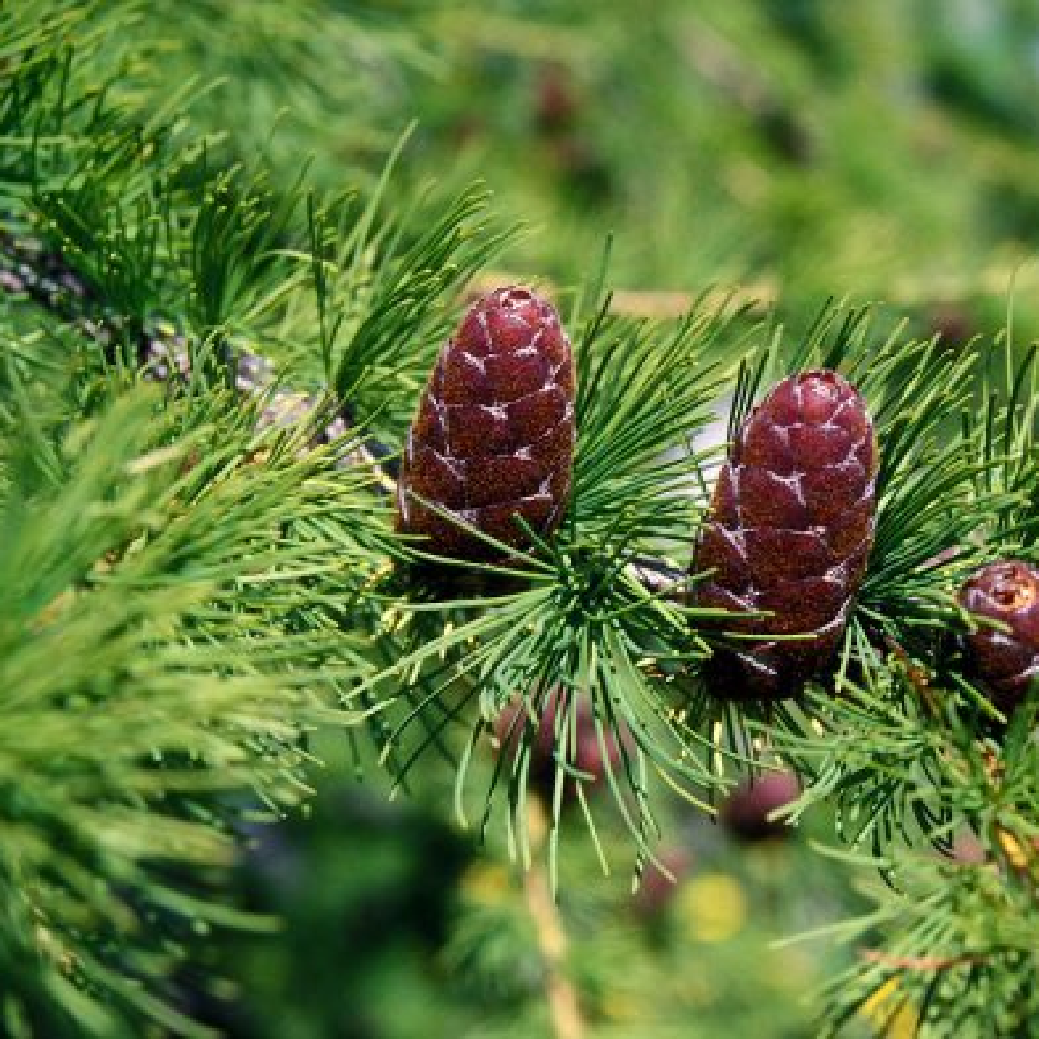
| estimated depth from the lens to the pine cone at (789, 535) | 0.21 m |
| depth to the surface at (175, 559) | 0.19 m |
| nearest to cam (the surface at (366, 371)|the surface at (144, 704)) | the surface at (144, 704) |
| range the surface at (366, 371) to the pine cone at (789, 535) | 0.05 m |
